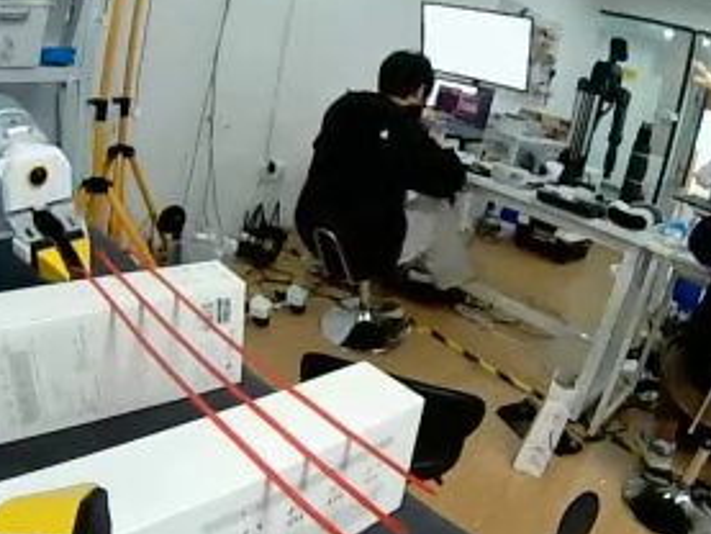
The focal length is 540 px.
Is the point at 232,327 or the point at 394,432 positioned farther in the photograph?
the point at 232,327

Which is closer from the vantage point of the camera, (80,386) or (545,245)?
(80,386)

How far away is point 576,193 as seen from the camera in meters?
1.799

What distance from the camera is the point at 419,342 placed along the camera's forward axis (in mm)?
2325

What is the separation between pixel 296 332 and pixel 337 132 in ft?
2.787

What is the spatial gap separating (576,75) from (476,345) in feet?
13.898

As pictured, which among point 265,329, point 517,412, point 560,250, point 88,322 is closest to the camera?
point 88,322

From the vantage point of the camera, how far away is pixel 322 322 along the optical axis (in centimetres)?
233.7

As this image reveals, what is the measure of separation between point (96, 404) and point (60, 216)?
0.727 feet

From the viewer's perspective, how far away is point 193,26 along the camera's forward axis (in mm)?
2443

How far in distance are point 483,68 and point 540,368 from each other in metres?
1.414

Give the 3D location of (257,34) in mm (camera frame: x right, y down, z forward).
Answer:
(-551, -1249, 2716)

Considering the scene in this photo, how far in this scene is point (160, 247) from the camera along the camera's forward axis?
248.6 cm

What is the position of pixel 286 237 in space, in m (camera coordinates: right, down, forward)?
(-0.393, -0.166, 3.044)

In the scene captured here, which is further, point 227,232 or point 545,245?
point 545,245

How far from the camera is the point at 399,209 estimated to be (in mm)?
1883

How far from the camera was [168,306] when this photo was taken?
44.5 centimetres

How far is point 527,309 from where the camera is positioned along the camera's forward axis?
256.6 cm

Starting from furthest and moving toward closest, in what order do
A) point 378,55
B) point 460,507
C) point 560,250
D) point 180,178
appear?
point 560,250 > point 378,55 > point 180,178 > point 460,507

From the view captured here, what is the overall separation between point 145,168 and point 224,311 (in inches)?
92.56

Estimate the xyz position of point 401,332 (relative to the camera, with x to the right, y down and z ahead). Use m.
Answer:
(0.195, 0.279, 2.291)

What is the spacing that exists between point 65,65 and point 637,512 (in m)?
2.515

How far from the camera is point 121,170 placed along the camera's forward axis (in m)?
2.156
